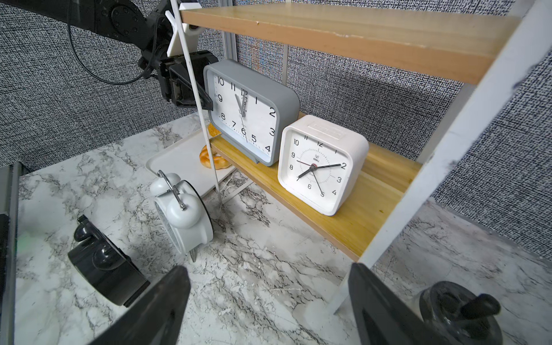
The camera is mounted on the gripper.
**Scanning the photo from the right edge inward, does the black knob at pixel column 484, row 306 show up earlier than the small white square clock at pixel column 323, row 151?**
yes

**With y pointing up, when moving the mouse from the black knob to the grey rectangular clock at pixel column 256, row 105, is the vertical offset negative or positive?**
positive

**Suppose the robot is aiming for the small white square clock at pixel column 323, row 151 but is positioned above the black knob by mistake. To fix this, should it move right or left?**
left

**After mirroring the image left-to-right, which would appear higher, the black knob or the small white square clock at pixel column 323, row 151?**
the small white square clock

